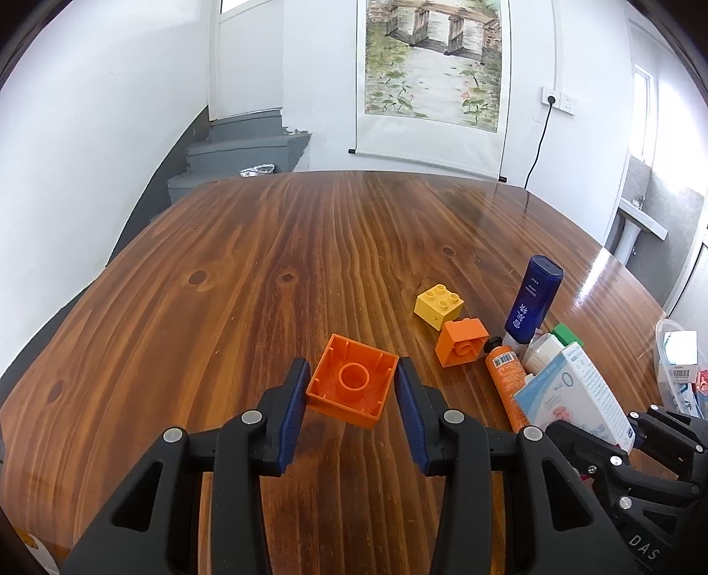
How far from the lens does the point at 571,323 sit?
0.227 metres

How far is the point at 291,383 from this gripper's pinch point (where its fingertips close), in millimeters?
39

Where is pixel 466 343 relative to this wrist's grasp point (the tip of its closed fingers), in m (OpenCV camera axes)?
(0.085, 0.000, 0.053)

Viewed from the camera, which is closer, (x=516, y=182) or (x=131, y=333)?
(x=131, y=333)

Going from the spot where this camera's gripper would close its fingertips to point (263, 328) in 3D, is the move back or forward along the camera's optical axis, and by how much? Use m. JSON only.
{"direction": "forward", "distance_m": 0.094}

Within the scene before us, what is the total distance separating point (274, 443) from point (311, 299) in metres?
0.191

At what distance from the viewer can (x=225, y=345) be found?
206mm

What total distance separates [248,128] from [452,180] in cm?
149.1

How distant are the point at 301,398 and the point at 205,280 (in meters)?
0.237

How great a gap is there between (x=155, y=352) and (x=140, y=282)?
0.460 feet

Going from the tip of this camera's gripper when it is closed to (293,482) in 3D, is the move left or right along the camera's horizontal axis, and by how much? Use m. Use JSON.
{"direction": "left", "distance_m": 0.032}

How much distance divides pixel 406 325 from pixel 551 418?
0.144m

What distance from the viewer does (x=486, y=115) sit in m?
0.896

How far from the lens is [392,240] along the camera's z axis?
35.1cm

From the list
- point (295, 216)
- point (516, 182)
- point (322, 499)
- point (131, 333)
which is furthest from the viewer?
point (516, 182)

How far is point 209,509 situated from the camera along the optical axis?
0.102m

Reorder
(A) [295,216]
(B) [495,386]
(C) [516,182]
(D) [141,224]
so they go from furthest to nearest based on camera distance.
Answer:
(D) [141,224]
(C) [516,182]
(A) [295,216]
(B) [495,386]

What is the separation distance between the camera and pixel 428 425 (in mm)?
75

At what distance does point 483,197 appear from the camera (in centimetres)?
54.6

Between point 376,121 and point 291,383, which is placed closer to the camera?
point 291,383

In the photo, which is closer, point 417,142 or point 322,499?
point 322,499

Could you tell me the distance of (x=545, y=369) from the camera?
0.116 metres

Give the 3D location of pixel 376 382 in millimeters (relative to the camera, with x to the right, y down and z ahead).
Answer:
(11, 37, 112)

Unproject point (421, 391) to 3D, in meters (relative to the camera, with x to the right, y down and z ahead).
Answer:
(0.026, 0.035, 0.092)

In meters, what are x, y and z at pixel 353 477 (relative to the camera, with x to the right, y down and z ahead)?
(0.002, 0.105, 0.131)

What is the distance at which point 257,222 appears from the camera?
0.395 meters

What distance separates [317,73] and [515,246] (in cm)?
137.5
